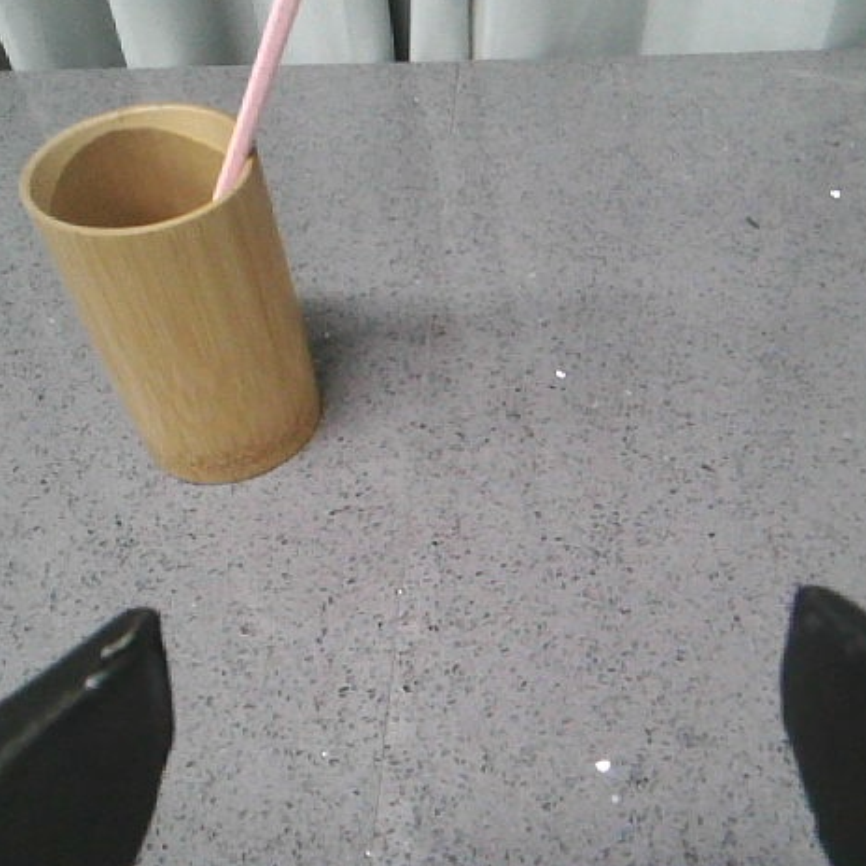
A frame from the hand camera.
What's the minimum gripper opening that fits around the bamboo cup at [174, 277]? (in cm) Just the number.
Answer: 7.5
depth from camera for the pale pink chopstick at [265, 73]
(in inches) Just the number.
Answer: 11.6
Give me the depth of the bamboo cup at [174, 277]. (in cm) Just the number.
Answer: 30.2
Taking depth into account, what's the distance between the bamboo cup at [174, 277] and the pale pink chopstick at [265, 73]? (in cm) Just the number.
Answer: 7.2
